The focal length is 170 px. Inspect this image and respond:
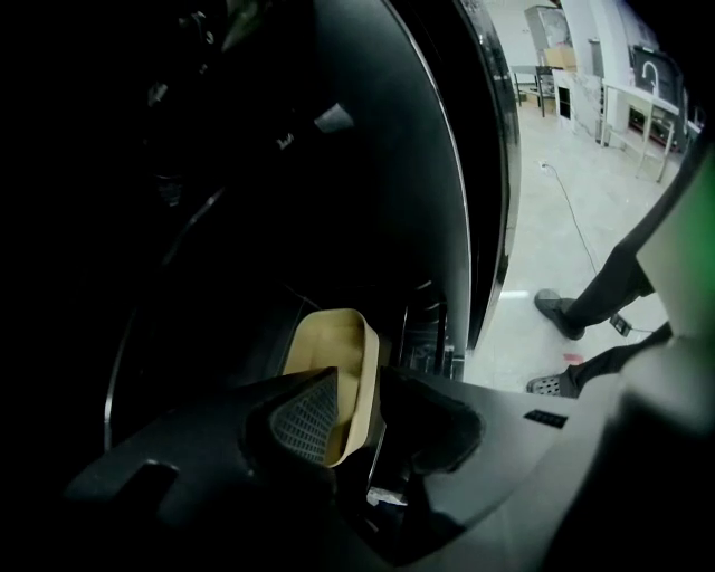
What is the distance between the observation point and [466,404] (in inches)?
1.98

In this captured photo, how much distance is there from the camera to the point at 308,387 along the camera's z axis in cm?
7.2

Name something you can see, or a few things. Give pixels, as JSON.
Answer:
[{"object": "tan container", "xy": [330, 351]}]
